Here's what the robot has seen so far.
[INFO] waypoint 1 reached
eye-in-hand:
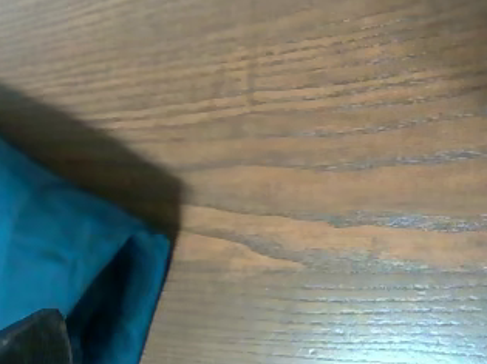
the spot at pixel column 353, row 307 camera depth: 226 millimetres
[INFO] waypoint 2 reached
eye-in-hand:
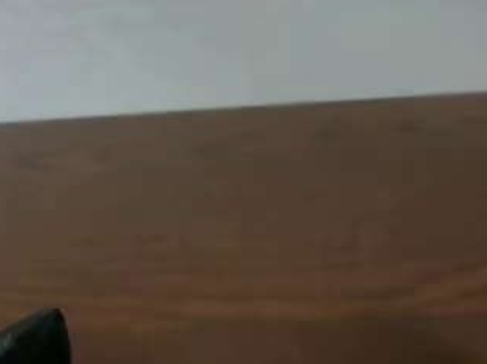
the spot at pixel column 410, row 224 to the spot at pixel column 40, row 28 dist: 462 millimetres
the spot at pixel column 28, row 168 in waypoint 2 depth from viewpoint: 555 millimetres
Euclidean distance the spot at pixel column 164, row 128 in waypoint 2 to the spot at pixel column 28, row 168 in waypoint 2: 147 millimetres
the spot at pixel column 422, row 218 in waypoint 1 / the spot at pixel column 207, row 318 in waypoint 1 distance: 127 millimetres
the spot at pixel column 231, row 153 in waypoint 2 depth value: 529 millimetres
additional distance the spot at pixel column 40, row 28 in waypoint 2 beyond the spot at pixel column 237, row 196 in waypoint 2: 134 millimetres
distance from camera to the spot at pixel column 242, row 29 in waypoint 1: 270 millimetres
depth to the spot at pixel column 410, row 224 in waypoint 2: 387 millimetres
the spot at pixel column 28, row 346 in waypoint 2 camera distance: 88 millimetres
